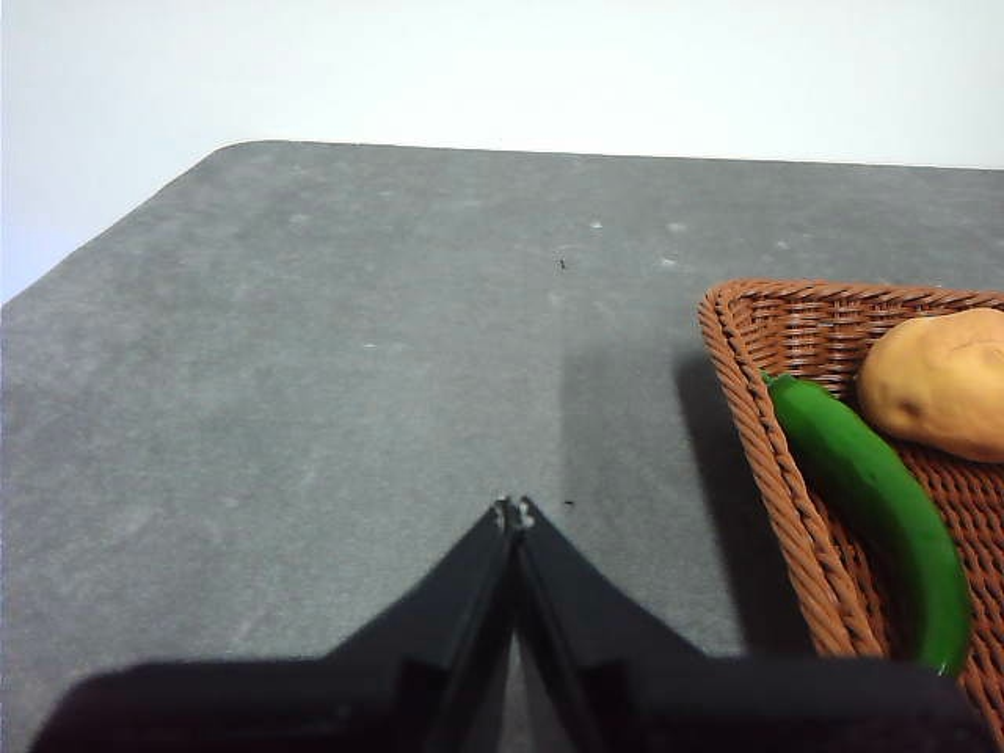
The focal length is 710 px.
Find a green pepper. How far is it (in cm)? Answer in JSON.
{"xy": [858, 474], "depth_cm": 26.9}
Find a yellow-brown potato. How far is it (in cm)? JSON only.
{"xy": [932, 372], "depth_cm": 29.6}
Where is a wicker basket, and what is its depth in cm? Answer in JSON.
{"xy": [807, 328], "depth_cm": 35.3}
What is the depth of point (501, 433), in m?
0.347
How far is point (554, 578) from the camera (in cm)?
9.8
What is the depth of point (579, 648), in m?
0.080
